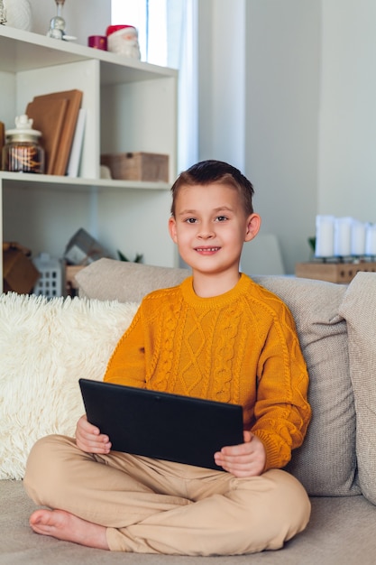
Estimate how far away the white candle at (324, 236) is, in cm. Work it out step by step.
Opposite edges: (325, 215), (324, 258)
Real size ≈ 15.6 cm
Size in the image = √((325 - 324)² + (258 - 215)²) = 43 px
Focal length ≈ 760 px
Distance from the camera = focal length × real size / size in the image = 760 × 15.6 / 43 = 275.7 cm
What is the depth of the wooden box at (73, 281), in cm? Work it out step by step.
Opposite edges: (74, 265), (72, 297)
Real size ≈ 9.8 cm
Size in the image = √((74 - 72)² + (297 - 265)²) = 32 px
Distance from the camera = focal length × real size / size in the image = 760 × 9.8 / 32 = 232.8 cm
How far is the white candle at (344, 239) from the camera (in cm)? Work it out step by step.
Opposite edges: (343, 217), (342, 257)
Real size ≈ 14.8 cm
Size in the image = √((343 - 342)² + (257 - 217)²) = 40 px
Distance from the camera = focal length × real size / size in the image = 760 × 14.8 / 40 = 281.2 cm
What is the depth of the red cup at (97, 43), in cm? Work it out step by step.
Opposite edges: (87, 42), (107, 42)
Real size ≈ 5.8 cm
Size in the image = 107 - 87 = 20 px
Distance from the camera = focal length × real size / size in the image = 760 × 5.8 / 20 = 220.4 cm
